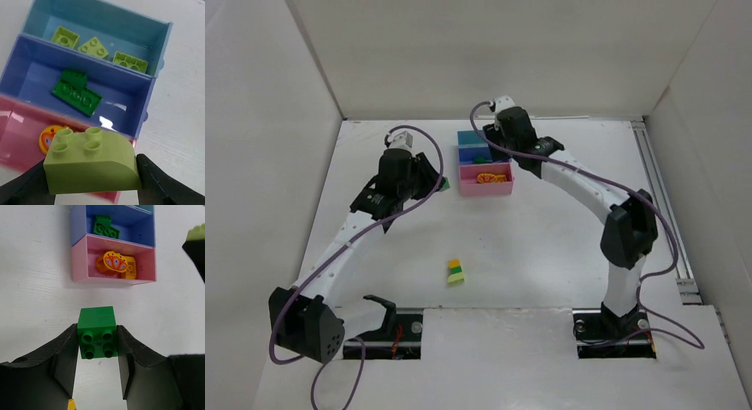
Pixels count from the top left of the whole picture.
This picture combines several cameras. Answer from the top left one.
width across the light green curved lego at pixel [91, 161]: 0.048 meters.
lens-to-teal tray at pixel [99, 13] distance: 0.316 meters.
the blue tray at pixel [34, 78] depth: 0.340 meters.
